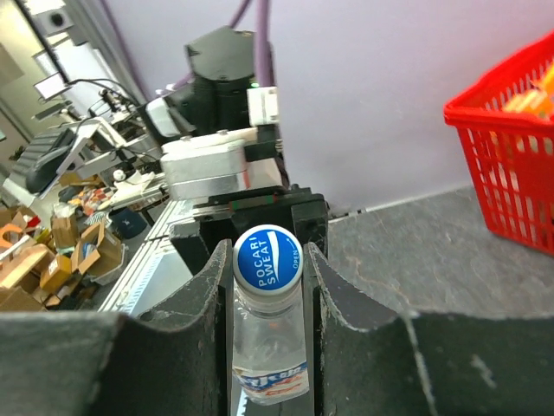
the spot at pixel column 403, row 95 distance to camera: 670 millimeters
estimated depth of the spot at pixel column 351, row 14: 604 millimeters
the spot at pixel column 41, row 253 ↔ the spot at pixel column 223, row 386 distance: 2943 millimeters
